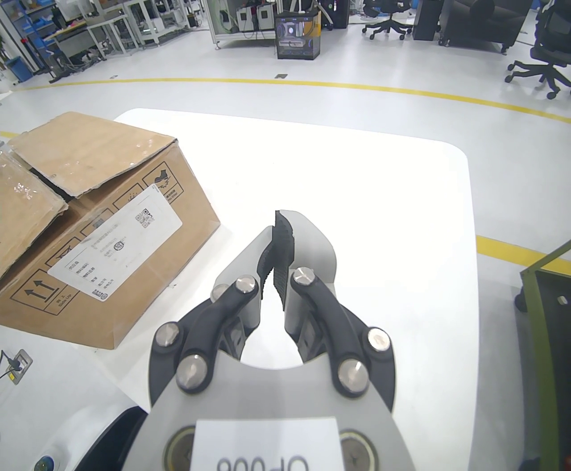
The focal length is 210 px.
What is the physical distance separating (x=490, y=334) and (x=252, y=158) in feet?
3.419

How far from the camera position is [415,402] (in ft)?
0.680

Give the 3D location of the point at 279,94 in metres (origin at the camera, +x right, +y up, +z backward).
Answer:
(0.017, 1.214, -1.941)

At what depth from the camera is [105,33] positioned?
11.731 feet

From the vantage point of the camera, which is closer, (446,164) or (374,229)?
(374,229)

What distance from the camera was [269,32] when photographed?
261.2 centimetres

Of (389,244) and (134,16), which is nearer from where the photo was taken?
(389,244)

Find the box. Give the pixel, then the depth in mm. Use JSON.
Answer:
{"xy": [102, 222], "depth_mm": 214}

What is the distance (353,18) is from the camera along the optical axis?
3.190 metres

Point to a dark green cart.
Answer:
[547, 312]

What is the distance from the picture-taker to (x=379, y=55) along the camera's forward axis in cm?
226.8

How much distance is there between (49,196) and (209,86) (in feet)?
8.395

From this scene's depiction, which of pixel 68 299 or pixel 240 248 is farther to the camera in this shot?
pixel 240 248

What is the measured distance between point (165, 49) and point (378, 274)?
476.0 centimetres

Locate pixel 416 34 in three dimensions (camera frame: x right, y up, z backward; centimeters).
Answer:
(176.9, 243.0, -246.5)

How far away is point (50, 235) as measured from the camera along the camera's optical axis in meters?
0.186

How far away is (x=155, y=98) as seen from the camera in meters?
2.242

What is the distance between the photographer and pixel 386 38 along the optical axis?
2.601 meters

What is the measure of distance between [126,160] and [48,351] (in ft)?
3.919
